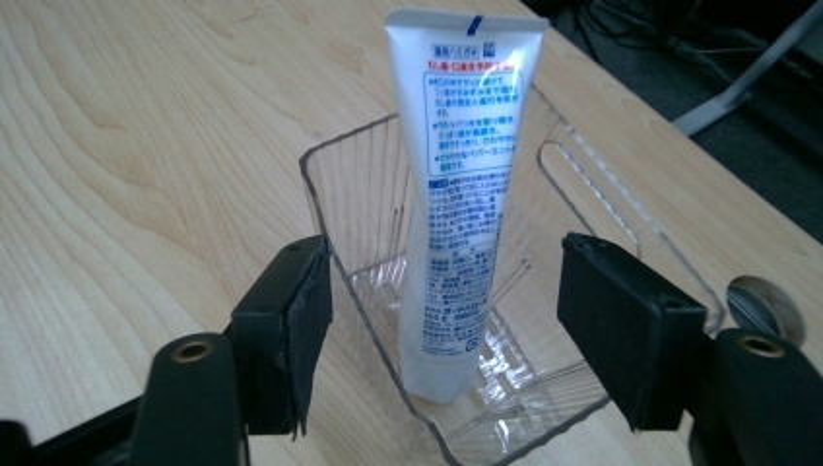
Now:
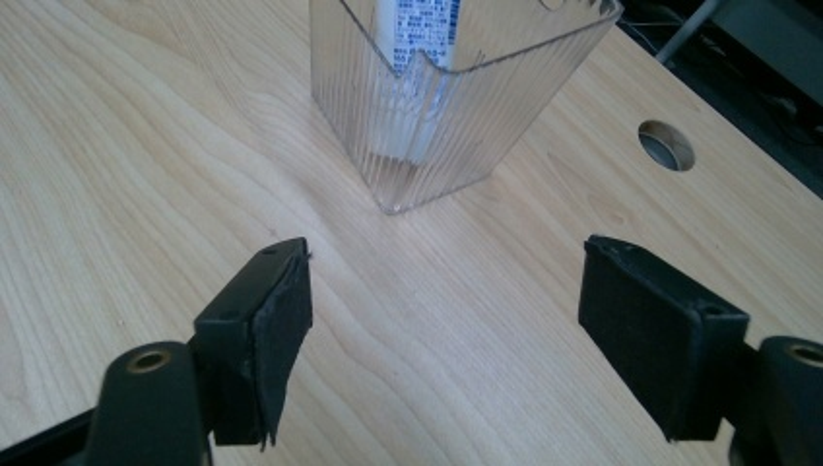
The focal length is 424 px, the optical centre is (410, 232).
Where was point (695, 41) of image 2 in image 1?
[778, 68]
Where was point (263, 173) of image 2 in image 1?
hidden
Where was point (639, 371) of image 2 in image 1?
on the gripper
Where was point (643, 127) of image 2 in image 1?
[735, 280]
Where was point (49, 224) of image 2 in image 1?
out of view
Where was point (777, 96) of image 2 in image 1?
out of view
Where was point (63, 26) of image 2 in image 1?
[72, 229]
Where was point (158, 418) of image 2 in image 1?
on the gripper
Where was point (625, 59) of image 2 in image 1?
[705, 188]
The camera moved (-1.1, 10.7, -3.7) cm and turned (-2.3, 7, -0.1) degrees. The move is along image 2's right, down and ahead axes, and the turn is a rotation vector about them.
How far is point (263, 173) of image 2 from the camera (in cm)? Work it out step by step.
In image 1: hidden, so can't triangulate
Depth by eye ≈ 22.6 cm
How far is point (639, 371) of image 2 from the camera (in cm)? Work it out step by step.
In image 1: it moves with the camera, so can't triangulate
Depth by eye ≈ 7.9 cm
